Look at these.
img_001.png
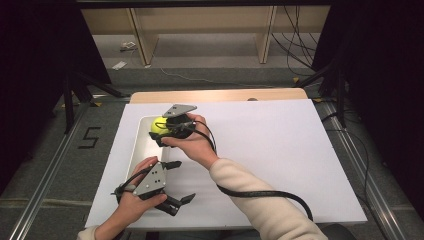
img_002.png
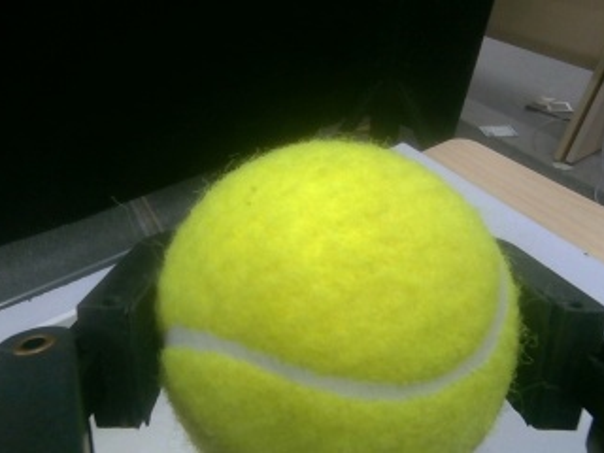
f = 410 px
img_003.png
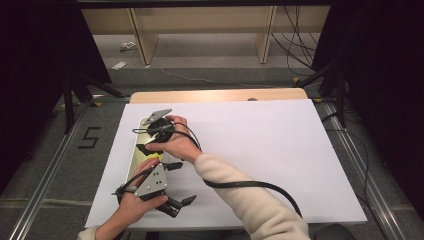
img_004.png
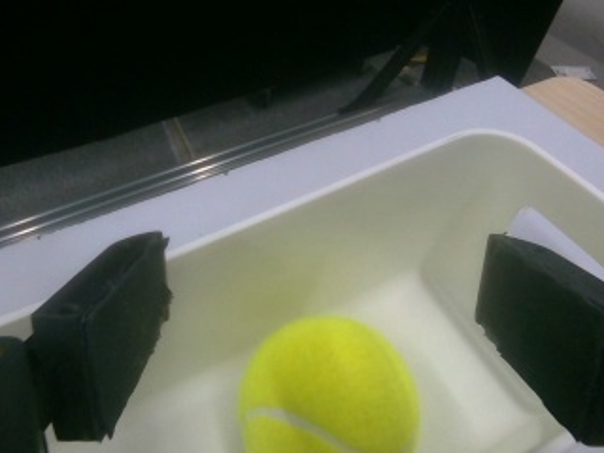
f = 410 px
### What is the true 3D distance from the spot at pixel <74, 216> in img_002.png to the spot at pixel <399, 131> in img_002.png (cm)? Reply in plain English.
110 cm or so.

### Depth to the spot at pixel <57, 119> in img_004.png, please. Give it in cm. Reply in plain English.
It's roughly 100 cm from the lens.

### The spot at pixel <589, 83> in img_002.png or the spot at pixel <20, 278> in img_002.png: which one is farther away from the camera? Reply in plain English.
The spot at pixel <589, 83> in img_002.png.

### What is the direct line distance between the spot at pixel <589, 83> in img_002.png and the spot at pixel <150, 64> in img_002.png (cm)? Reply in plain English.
137 cm or so.

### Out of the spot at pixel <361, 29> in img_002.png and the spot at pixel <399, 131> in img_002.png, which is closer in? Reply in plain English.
The spot at pixel <361, 29> in img_002.png, by the look of it.

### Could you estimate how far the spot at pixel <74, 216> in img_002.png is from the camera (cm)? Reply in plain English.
It's roughly 113 cm from the lens.

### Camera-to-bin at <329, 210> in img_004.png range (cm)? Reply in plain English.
The bin at <329, 210> in img_004.png sits about 15 cm away.

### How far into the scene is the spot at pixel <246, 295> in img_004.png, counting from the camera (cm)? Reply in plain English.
16 cm or so.

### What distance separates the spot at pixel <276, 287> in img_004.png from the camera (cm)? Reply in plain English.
Depth: 17 cm.

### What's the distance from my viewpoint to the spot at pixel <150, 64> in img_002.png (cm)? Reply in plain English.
The spot at pixel <150, 64> in img_002.png sits about 96 cm away.

